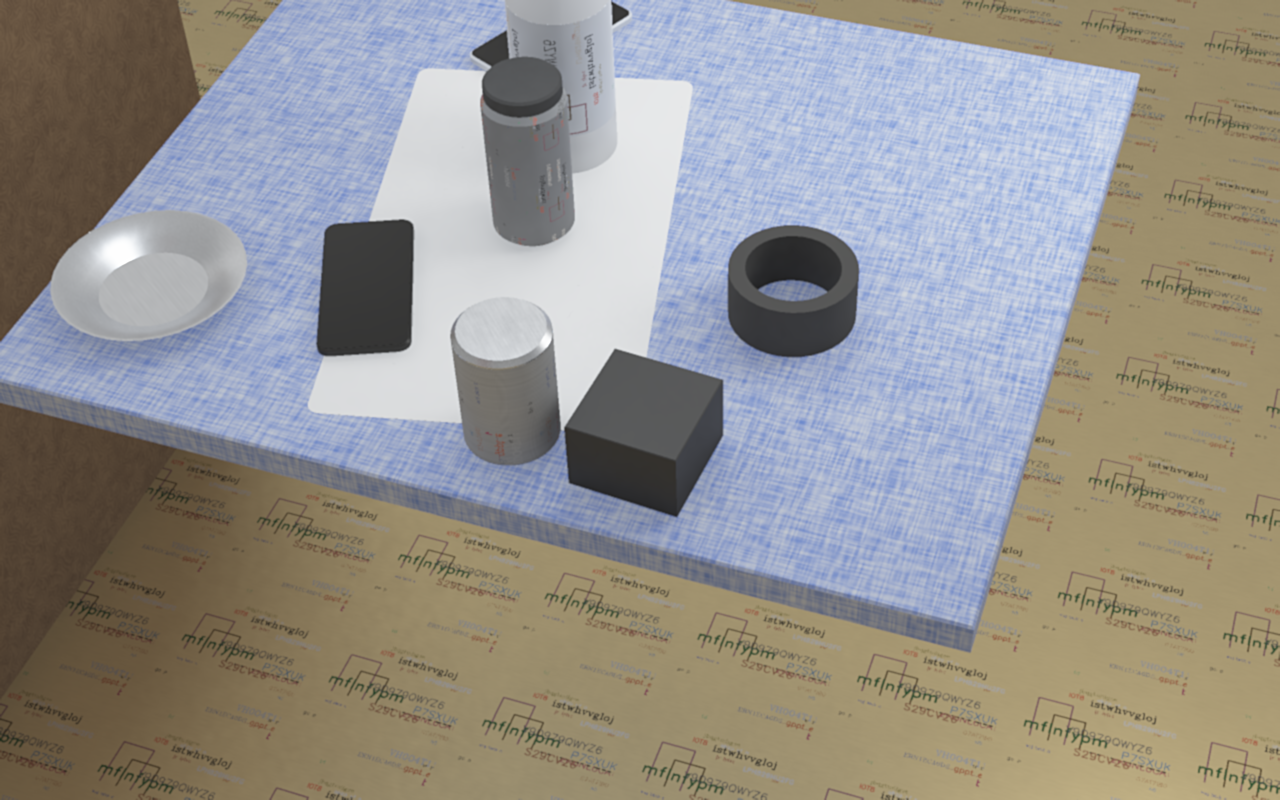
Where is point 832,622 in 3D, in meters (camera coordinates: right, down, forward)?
(0.211, 0.244, 2.166)

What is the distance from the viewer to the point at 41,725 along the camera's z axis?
210.1 cm

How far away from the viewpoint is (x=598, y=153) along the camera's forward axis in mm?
1707

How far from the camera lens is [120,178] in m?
2.12

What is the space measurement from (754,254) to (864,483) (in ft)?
0.74

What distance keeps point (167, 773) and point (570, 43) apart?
920 mm

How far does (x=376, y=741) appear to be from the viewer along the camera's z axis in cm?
207.4

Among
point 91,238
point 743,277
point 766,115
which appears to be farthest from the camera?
point 766,115

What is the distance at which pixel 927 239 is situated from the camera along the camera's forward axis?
1.64 m

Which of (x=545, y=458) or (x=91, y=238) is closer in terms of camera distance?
(x=545, y=458)

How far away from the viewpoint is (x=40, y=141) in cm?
196.4

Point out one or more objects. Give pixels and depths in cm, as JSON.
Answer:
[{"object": "plate", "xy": [148, 275], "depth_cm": 162.9}, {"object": "can", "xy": [506, 380], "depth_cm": 140.4}]

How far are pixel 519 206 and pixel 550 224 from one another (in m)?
0.03

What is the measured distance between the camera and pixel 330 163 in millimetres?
1731

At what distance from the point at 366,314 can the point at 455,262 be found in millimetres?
96

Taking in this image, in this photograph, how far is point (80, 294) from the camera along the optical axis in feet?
5.26

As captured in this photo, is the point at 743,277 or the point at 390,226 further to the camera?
the point at 390,226

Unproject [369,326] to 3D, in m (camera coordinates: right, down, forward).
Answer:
(-0.215, -0.059, 1.572)
